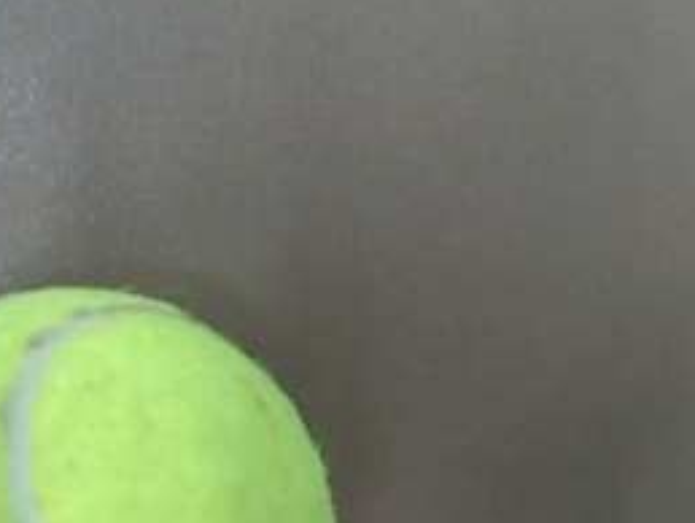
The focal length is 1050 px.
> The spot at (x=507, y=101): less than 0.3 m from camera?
yes
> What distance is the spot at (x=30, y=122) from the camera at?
Looks like 15.3 cm.
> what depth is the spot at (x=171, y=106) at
Around 15.7 cm.
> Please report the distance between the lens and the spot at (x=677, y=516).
It's about 17.3 cm away.
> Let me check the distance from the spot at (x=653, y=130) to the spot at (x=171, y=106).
The distance is about 7.4 cm.
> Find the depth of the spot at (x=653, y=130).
I'd say 17.3 cm.
